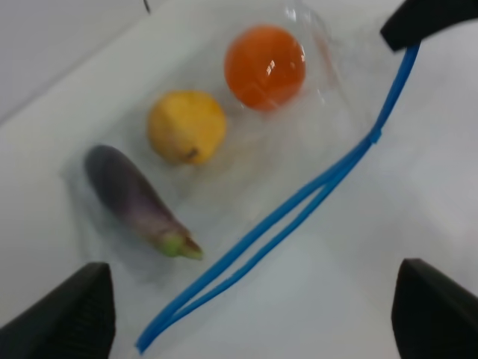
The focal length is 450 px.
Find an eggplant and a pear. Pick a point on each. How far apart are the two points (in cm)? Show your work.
Eggplant: pixel (138, 198), depth ≈ 38.7 cm
Pear: pixel (187, 126), depth ≈ 38.8 cm
Difference across the image ≈ 7.4 cm
Depth difference = 38.8 - 38.7 = 0.1 cm
Distance = √(difference across the image² + depth difference²) = √(7.4² + 0.1²) = 7.4 cm
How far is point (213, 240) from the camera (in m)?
0.40
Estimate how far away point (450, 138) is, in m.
0.43
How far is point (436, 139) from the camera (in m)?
0.43
